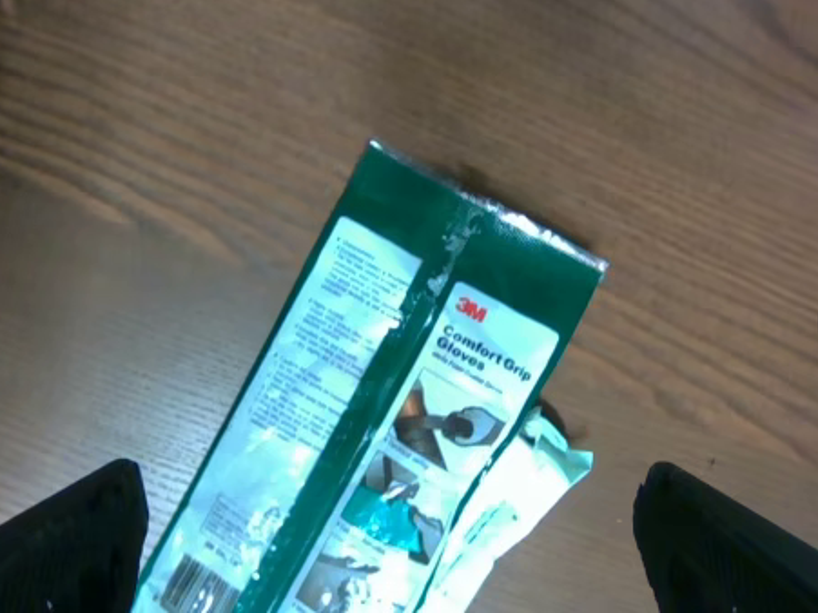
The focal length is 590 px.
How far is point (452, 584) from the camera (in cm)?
30.4
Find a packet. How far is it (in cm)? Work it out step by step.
Position in the image: (438, 303)
Endpoints: (253, 373), (472, 489)
Size in the image = √((472 − 253)² + (489 − 373)²) = 248 px
True size ≈ 12.8 cm
Distance from the camera = focal length × true size / size in the image = 590 × 12.8 / 248 = 30.5 cm
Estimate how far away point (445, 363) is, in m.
0.295
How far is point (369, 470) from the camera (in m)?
0.296
